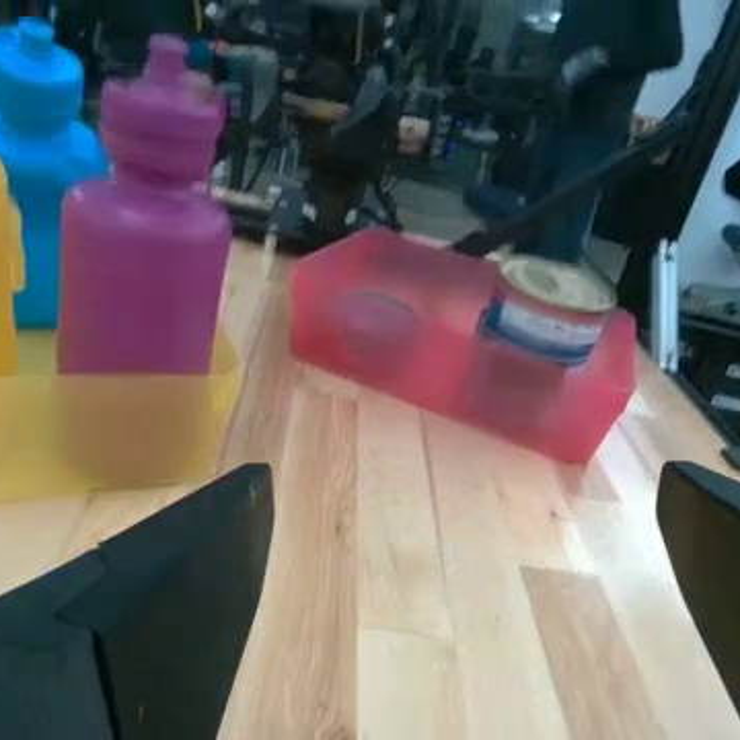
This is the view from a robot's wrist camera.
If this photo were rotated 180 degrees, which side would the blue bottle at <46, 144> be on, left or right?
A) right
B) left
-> A
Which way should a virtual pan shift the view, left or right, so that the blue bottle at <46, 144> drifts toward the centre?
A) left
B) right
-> A
